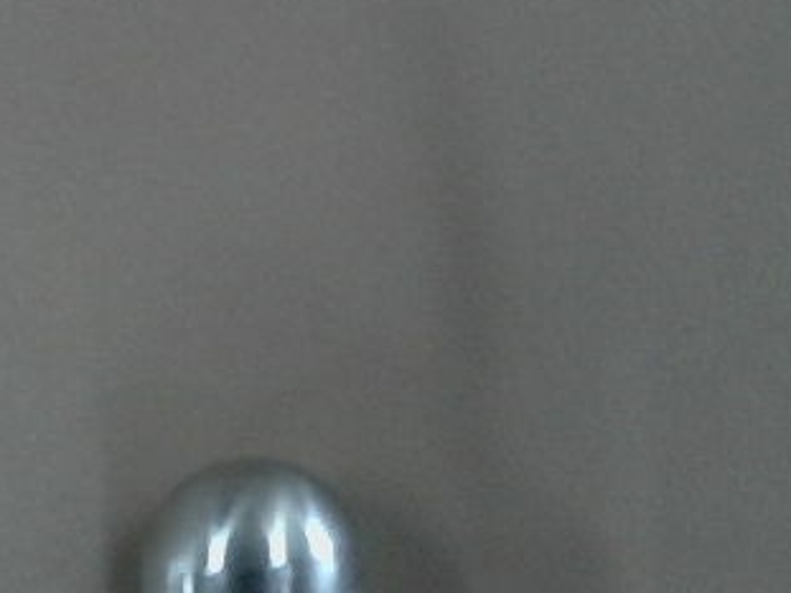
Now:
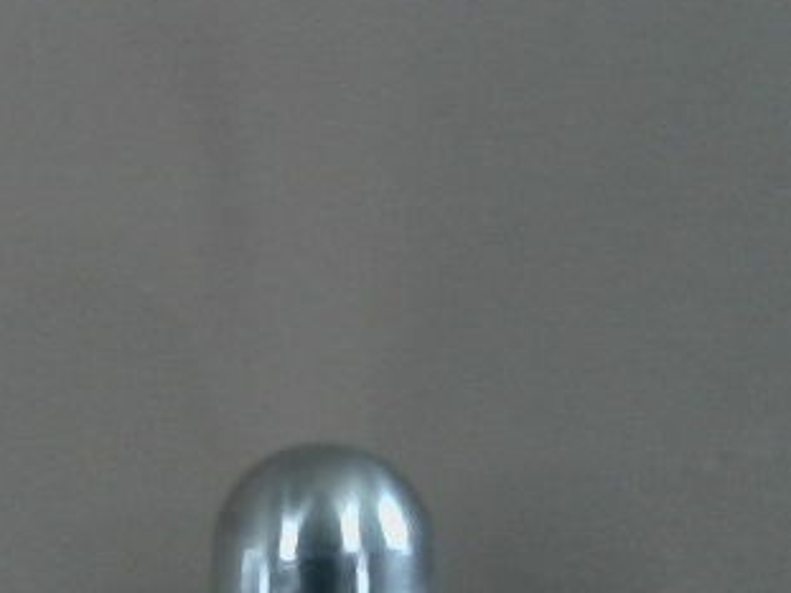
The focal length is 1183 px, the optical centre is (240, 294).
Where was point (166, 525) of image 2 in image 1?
[381, 558]
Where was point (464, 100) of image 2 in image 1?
[780, 70]
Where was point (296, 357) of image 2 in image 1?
[550, 369]
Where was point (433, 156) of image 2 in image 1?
[737, 136]
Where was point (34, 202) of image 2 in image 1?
[251, 168]
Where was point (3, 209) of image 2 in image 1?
[214, 175]
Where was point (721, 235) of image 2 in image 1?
out of view
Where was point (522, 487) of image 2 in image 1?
out of view
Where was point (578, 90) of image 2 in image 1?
out of view
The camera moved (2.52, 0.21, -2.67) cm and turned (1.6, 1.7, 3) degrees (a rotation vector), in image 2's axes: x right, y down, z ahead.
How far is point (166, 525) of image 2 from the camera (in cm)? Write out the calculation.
In image 1: (381, 558)
Lens distortion: small
Without the rotation = (381, 558) rotated by (-1.6, -1.7, -3) degrees = (361, 585)
Parallax in x = 361 - 166 = 195 px
Pixels from centre = 361 - 240 = 121 px
Depth = (focal length * move right - pixels from centre * move ahead) / parallax = (1183 * 2.52 - 121 * (-2.67)) / 195 = (2981.16 - (-323.07)) / 195 = 3304.23 / 195 = 16.9 cm
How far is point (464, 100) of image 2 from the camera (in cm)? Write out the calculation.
In image 1: (780, 70)
Lens distortion: small
Without the rotation = (780, 70) rotated by (-1.6, -1.7, -3) degrees = (724, 80)
Parallax in x = 724 - 464 = 260 px
Pixels from centre = 724 - 240 = 484 px
Depth = (focal length * move right - pixels from centre * move ahead) / parallax = (1183 * 2.52 - 484 * (-2.67)) / 260 = (2981.16 - (-1292.28)) / 260 = 4273.44 / 260 = 16.4 cm
